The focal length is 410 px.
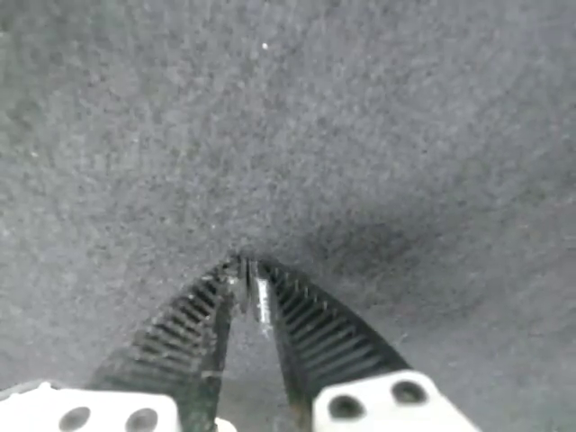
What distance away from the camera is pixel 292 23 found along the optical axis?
85 mm

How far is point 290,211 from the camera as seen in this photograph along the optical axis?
108mm

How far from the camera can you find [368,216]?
108mm

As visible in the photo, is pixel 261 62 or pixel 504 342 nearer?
pixel 261 62

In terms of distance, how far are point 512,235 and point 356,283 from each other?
1.68 inches

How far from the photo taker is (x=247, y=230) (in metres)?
0.110

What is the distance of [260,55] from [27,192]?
0.238 ft

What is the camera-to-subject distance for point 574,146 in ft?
0.309

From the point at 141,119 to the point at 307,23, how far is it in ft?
0.144

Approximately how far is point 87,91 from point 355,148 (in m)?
0.064

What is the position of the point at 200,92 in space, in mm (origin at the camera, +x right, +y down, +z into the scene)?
(-19, -27, 93)

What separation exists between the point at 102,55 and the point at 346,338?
0.274 feet

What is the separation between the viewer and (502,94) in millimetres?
89

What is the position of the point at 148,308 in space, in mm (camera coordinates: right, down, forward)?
(-41, 30, 127)

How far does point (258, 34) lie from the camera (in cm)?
8.6

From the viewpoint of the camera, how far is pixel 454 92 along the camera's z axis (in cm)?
9.0

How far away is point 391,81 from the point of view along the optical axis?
90mm

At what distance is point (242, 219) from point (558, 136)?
77 millimetres

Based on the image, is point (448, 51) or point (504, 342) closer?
point (448, 51)

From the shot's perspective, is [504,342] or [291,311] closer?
[291,311]

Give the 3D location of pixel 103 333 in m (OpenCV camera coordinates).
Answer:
(-0.059, 0.040, 0.134)
